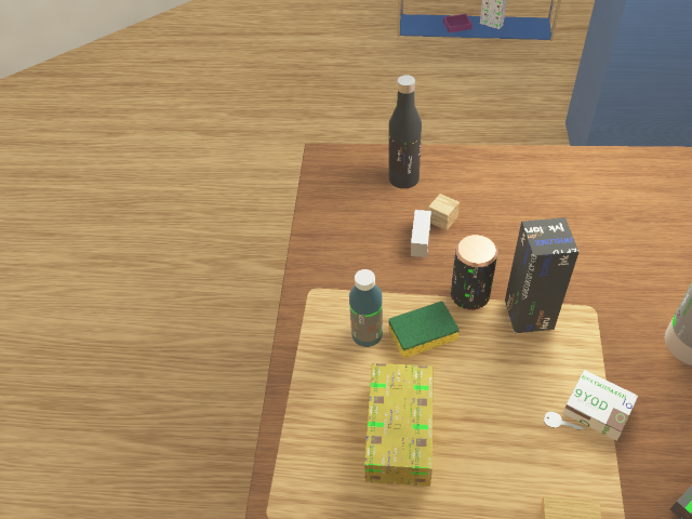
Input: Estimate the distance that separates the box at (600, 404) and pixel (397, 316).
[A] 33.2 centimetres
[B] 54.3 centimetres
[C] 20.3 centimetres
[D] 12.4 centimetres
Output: A
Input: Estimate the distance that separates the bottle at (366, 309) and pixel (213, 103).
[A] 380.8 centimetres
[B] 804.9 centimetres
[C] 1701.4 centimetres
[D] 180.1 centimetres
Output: D
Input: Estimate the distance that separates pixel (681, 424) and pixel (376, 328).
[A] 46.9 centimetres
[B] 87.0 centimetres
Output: A
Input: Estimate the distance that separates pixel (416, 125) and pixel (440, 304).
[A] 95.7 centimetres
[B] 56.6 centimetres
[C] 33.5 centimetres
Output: C
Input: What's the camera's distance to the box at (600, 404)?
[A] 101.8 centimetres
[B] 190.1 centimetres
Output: A
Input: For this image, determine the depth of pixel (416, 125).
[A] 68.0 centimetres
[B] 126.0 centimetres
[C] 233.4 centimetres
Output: B
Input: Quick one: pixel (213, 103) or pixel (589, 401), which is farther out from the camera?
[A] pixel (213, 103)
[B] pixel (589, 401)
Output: A
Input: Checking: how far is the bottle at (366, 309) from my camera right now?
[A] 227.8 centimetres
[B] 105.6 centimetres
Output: B
